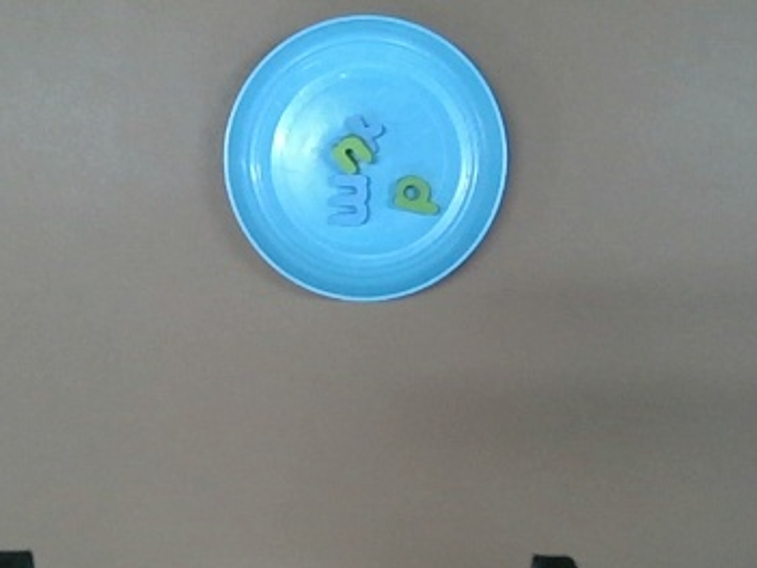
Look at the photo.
(1) What's the distance to the blue plate seen at (287, 204) from the camera position? (in centimetres)
Solution: 61.1
(2) need width of the blue plate seen at (287, 204)
(in centimetres)
Solution: 20.1
